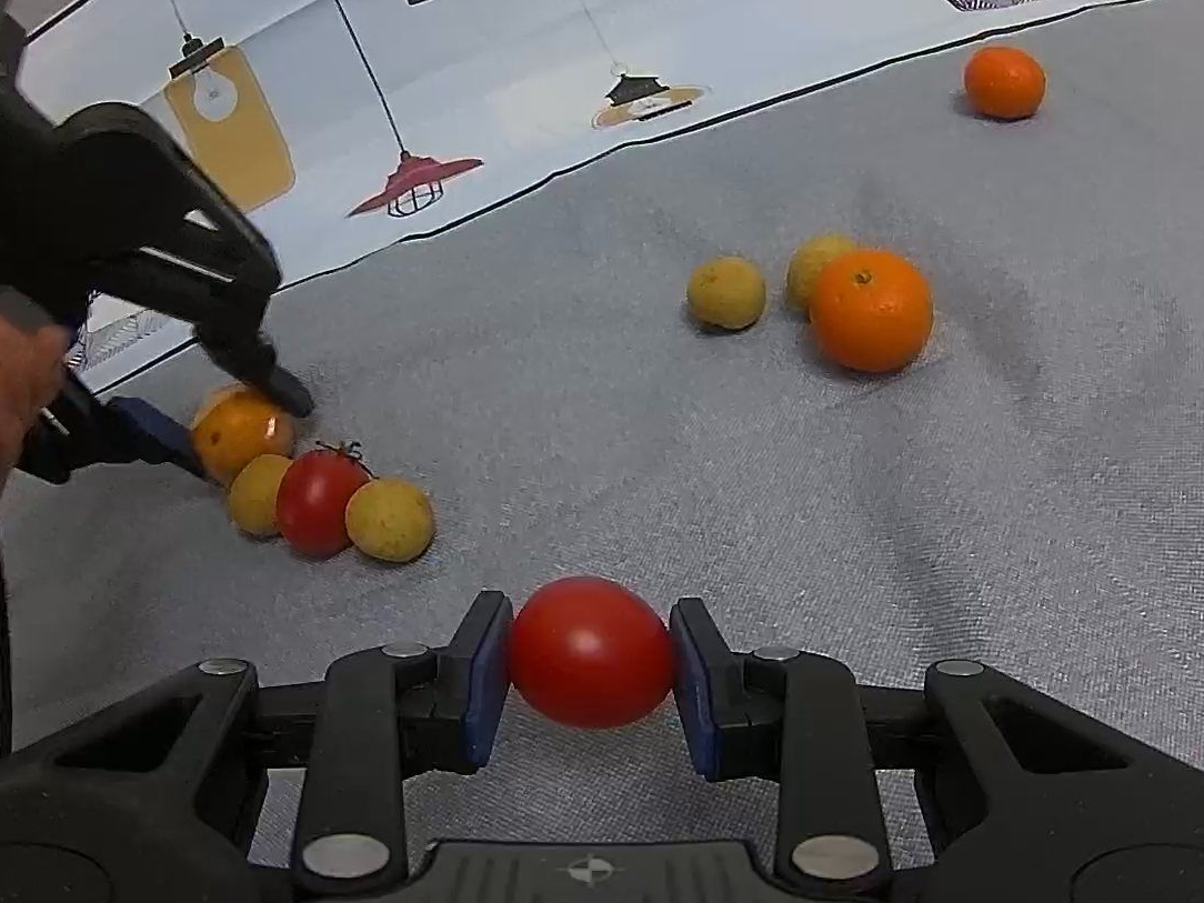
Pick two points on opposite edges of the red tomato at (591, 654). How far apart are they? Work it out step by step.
Actual span: about 2.4 cm
Opposite edges: (591, 578), (591, 728)
Span in pixels = 728 - 578 = 150 px
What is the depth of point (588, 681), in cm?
12.1
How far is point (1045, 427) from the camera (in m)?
0.203
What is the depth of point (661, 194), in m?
0.350
